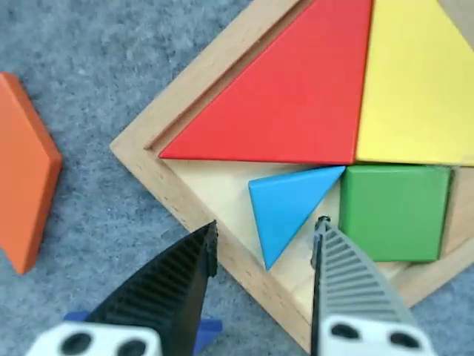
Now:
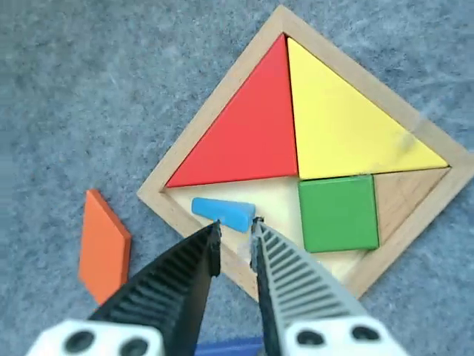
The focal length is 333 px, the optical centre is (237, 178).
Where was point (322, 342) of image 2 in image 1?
on the gripper
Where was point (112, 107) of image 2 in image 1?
out of view
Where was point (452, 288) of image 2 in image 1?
out of view
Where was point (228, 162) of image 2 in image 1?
[233, 87]
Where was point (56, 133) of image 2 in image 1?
out of view
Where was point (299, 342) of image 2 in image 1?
on the gripper
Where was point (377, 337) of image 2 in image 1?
on the gripper
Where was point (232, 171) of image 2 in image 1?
[235, 102]
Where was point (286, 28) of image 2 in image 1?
out of view
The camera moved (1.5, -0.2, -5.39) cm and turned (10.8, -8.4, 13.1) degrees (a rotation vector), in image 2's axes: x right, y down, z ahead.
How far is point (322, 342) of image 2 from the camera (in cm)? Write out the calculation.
Match in image 1: it moves with the camera, so can't triangulate
Depth by eye: about 7.3 cm
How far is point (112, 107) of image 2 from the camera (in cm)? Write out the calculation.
Match in image 1: out of view, so can't triangulate
Depth by eye: about 18.4 cm
